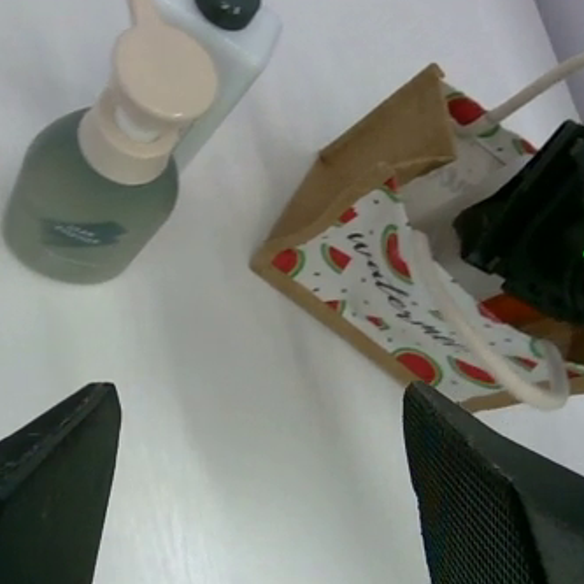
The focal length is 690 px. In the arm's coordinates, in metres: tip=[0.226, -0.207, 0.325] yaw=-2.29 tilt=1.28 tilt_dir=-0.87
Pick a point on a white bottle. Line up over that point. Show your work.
White bottle: at (213, 2)
Where the gripper would land: (22, 511)
Error right in the picture ≈ 0.036 m
Error up in the picture ≈ 0.243 m
Picture right, in the arm's axes = (cos(yaw), sin(yaw)) = (cos(-2.29), sin(-2.29)) = (-0.659, -0.752)
Picture up, in the arm's axes = (-sin(yaw), cos(yaw)) = (0.752, -0.659)
Move = error right · picture right + error up · picture up = 0.036 · (-0.659, -0.752) + 0.243 · (0.752, -0.659) = (0.159, -0.187) m
Target = tip + move = (0.226, -0.207) + (0.159, -0.187) = (0.385, -0.394) m
Distance to move = √(0.159² + (-0.187)²) = 0.245 m
Lined up before moving (within 0.02 m)? 0.245 ≥ 0.02, so no
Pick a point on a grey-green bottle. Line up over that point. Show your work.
Grey-green bottle: at (95, 192)
Where the gripper would land: (22, 511)
Error right in the picture ≈ -0.003 m
Error up in the picture ≈ 0.146 m
Picture right, in the arm's axes = (cos(yaw), sin(yaw)) = (cos(-2.29), sin(-2.29)) = (-0.659, -0.752)
Picture up, in the arm's axes = (-sin(yaw), cos(yaw)) = (0.752, -0.659)
Move = error right · picture right + error up · picture up = -0.003 · (-0.659, -0.752) + 0.146 · (0.752, -0.659) = (0.112, -0.094) m
Target = tip + move = (0.226, -0.207) + (0.112, -0.094) = (0.338, -0.301) m
Distance to move = √(0.112² + (-0.094)²) = 0.146 m
Lined up before moving (within 0.02 m)? 0.146 ≥ 0.02, so no
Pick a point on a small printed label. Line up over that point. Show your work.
Small printed label: at (60, 235)
Where the gripper would land: (22, 511)
Error right in the picture ≈ -0.009 m (measured parallel to the ground, though from here the point appears right of the landing spot)
Error up in the picture ≈ 0.145 m
Picture right, in the arm's axes = (cos(yaw), sin(yaw)) = (cos(-2.29), sin(-2.29)) = (-0.659, -0.752)
Picture up, in the arm's axes = (-sin(yaw), cos(yaw)) = (0.752, -0.659)
Move = error right · picture right + error up · picture up = -0.009 · (-0.659, -0.752) + 0.145 · (0.752, -0.659) = (0.115, -0.089) m
Target = tip + move = (0.226, -0.207) + (0.115, -0.089) = (0.341, -0.296) m
Distance to move = √(0.115² + (-0.089)²) = 0.145 m
Lined up before moving (within 0.02 m)? 0.145 ≥ 0.02, so no
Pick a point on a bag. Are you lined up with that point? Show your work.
Bag: at (341, 244)
Where the gripper would land: (22, 511)
Error right in the picture ≈ 0.187 m
Error up in the picture ≈ 0.187 m
Picture right, in the arm's axes = (cos(yaw), sin(yaw)) = (cos(-2.29), sin(-2.29)) = (-0.659, -0.752)
Picture up, in the arm's axes = (-sin(yaw), cos(yaw)) = (0.752, -0.659)
Move = error right · picture right + error up · picture up = 0.187 · (-0.659, -0.752) + 0.187 · (0.752, -0.659) = (0.017, -0.264) m
Target = tip + move = (0.226, -0.207) + (0.017, -0.264) = (0.243, -0.471) m
Distance to move = √(0.017² + (-0.264)²) = 0.265 m
Lined up (within 0.02 m)? 0.265 ≥ 0.02, so no
